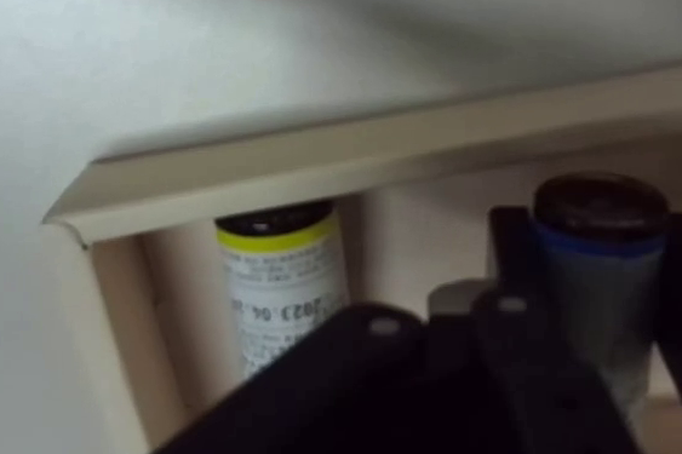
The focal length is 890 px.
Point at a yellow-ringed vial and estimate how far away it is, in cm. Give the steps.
Location: (284, 293)
Edges: (229, 297), (345, 273)
Apparent size = sqrt((345 - 229)**2 + (297 - 273)**2) = 118 px
True size ~ 2.3 cm
Depth = focal length * true size / apparent size = 890 * 2.3 / 118 = 17.3 cm
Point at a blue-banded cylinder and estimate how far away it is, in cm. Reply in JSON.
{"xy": [606, 306], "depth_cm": 14.8}
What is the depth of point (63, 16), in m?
0.170
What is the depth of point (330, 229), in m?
0.175
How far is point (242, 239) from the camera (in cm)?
17.0
